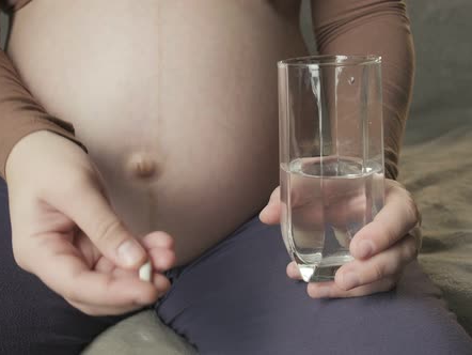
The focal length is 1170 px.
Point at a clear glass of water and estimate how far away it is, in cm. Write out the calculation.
Position in the image: (329, 156)
Edge pixels: (320, 280), (335, 56)
Size in the image = sqrt((335 - 320)^2 + (280 - 56)^2) = 225 px
Physical size: about 14.2 cm
Depth = focal length * physical size / size in the image = 1170 * 14.2 / 225 = 73.8 cm
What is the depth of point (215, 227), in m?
0.900
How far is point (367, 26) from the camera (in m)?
0.961
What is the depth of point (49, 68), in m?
0.907
